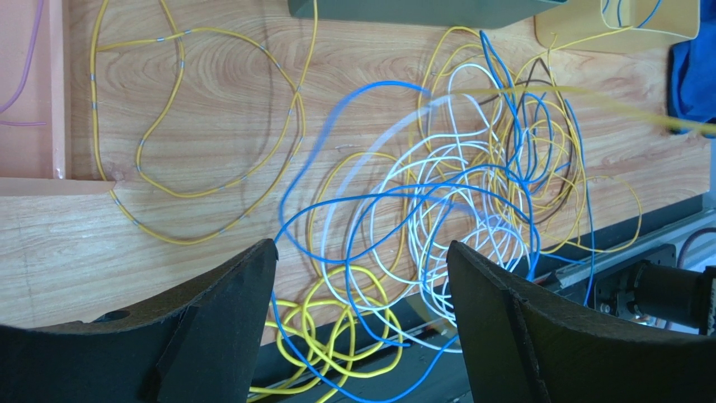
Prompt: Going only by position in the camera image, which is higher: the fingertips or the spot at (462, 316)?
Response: the fingertips

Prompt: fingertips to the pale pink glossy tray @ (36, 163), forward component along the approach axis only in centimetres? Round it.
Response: 4

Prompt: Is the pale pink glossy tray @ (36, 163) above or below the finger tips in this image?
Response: above

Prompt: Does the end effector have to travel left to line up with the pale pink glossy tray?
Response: yes

